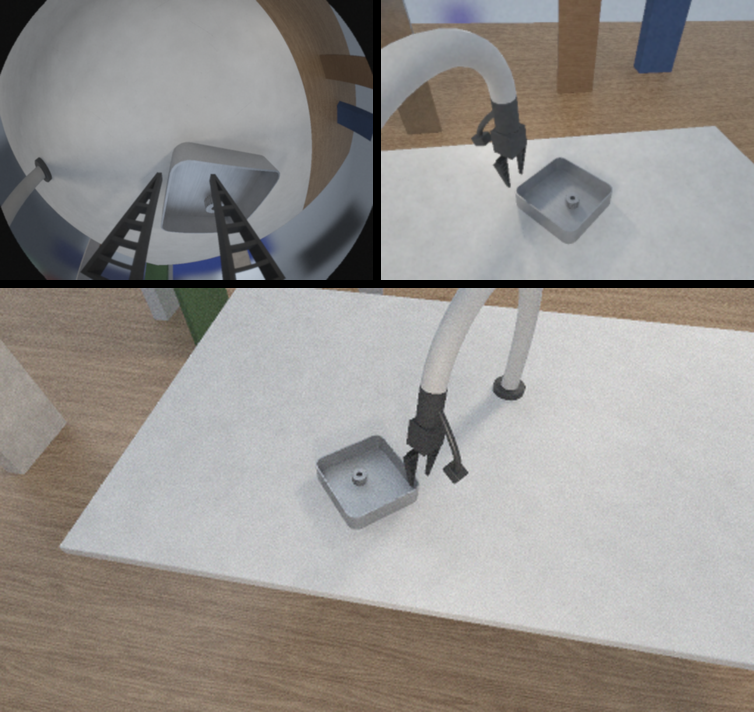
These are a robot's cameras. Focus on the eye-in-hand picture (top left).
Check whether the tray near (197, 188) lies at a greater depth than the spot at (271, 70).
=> yes
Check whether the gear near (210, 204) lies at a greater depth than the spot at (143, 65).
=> yes
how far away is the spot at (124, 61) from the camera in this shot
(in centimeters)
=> 13.1 cm
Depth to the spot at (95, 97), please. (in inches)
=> 5.8 in
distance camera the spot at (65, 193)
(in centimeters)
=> 24.1 cm
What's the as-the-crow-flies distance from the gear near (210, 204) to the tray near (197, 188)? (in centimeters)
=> 4.0 cm
